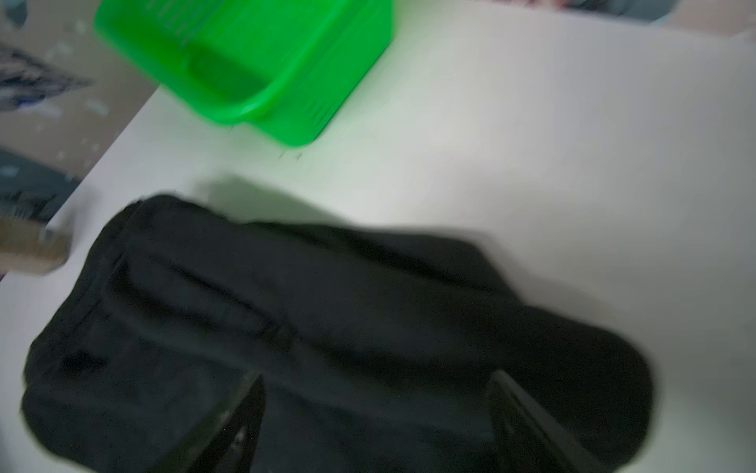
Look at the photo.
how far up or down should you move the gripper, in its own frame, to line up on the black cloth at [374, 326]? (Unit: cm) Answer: You'd move 4.4 cm down.
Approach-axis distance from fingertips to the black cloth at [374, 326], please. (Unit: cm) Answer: Roughly 7.0 cm ahead of the tips.
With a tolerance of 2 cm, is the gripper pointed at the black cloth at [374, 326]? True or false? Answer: false
